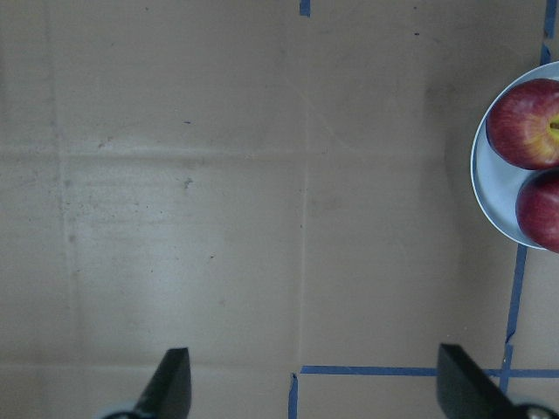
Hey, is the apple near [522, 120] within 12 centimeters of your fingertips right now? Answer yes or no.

No

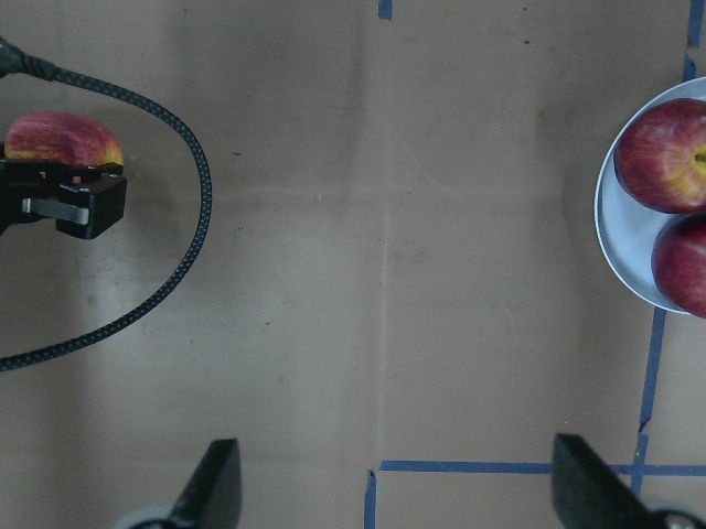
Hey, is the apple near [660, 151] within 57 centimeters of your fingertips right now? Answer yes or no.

Yes

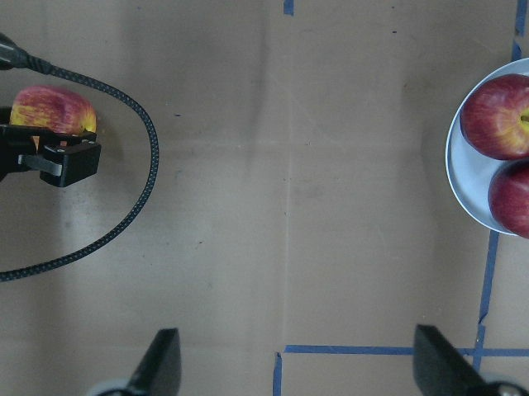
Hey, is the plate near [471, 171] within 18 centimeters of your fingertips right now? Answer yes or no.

No

